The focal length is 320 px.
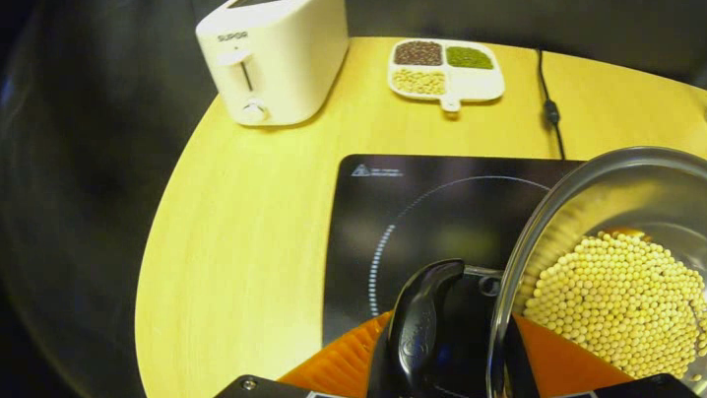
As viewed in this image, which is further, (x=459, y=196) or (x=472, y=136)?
(x=472, y=136)

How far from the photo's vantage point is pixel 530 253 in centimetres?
13.3

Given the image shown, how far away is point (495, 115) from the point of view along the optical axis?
0.348 meters

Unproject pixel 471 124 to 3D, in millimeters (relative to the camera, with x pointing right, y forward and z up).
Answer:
(136, 344, 101)

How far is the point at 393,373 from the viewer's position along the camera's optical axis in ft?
0.369

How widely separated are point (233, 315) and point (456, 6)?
1.770ft

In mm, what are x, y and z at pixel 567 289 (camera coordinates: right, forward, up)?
(137, 166, -73)

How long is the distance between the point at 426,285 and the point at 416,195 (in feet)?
0.396

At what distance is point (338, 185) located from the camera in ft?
0.885

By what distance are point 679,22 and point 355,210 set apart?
63.6 centimetres

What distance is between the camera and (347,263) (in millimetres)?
231

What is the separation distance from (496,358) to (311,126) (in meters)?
0.337

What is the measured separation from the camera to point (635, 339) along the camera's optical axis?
130 mm

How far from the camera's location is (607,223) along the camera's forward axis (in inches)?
6.73

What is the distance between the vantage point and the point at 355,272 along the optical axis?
22.5cm

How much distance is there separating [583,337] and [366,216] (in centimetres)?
18.8

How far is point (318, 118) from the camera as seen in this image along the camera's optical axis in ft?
1.250

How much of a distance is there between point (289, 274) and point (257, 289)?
37 mm

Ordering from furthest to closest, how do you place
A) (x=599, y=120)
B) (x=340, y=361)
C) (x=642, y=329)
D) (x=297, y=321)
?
1. (x=599, y=120)
2. (x=297, y=321)
3. (x=642, y=329)
4. (x=340, y=361)

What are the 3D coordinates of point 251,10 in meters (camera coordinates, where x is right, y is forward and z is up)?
(-0.124, 0.258, 0.208)

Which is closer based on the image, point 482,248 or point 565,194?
point 565,194

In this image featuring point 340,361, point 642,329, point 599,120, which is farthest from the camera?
point 599,120

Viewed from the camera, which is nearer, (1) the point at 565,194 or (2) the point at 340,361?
(2) the point at 340,361
